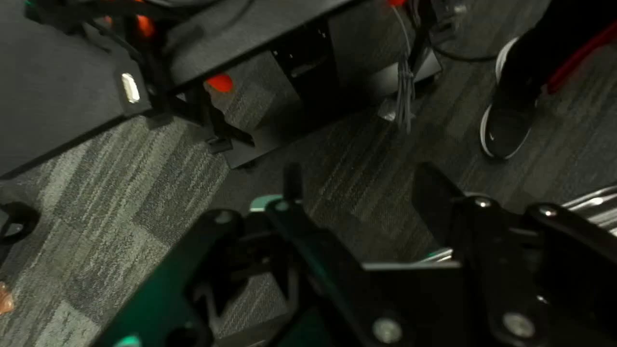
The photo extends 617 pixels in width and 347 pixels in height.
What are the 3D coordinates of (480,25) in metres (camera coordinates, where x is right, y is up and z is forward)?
(0.543, 0.474, 1.123)

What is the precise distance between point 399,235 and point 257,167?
1.684ft

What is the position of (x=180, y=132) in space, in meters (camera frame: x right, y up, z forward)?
(-0.455, 0.151, 1.253)

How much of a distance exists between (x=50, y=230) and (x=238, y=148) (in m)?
0.796

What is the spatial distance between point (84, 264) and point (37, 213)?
11.08 inches

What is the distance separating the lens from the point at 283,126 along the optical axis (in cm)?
112.8

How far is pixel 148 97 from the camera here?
1.043ft

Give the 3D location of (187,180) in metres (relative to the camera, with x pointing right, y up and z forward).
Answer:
(-0.423, -0.017, 1.234)

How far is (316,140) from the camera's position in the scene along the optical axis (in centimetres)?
118.4

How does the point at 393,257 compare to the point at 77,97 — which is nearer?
the point at 77,97

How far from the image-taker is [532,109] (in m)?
1.025

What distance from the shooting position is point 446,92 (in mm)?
1133

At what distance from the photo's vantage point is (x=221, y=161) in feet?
4.005

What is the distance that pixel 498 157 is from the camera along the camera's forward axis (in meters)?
1.051

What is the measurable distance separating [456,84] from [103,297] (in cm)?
140.3

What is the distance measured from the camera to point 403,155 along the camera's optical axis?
44.63 inches

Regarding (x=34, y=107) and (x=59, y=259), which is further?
(x=59, y=259)

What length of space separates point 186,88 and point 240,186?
83.4 cm

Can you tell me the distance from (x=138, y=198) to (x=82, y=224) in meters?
0.239

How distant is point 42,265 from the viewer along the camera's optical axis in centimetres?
130.0

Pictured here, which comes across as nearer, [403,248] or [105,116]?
[105,116]
